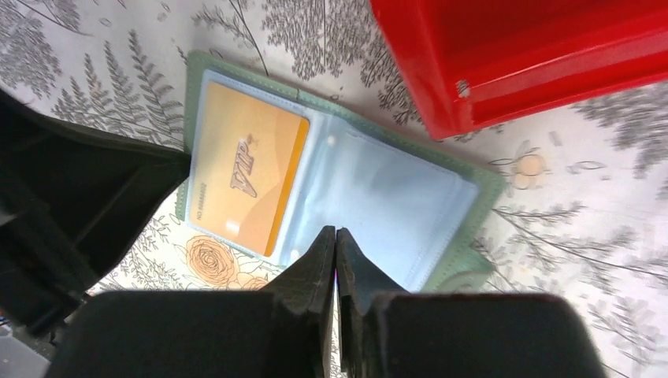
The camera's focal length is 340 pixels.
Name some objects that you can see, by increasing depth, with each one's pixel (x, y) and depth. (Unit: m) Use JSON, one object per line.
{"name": "red plastic box", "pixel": [465, 65], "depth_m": 0.100}
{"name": "green card holder", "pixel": [460, 267], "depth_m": 0.169}
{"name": "gold VIP card", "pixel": [247, 154], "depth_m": 0.172}

